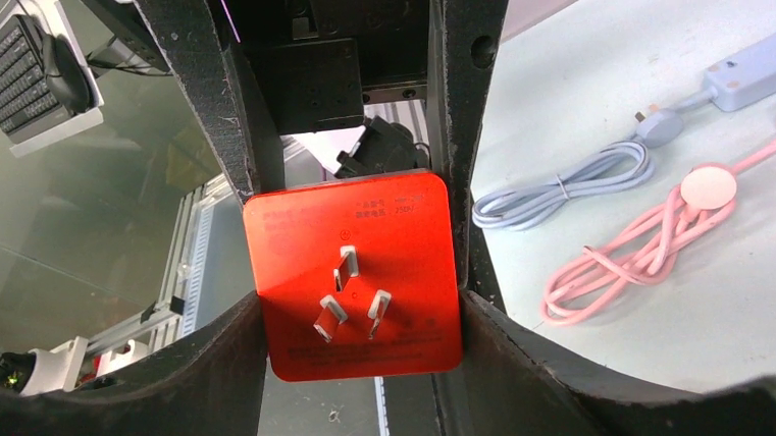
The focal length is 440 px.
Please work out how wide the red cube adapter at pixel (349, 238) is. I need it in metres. The red cube adapter at pixel (349, 238): about 0.059 m.
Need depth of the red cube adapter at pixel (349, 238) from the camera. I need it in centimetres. Approximately 12.7 cm.
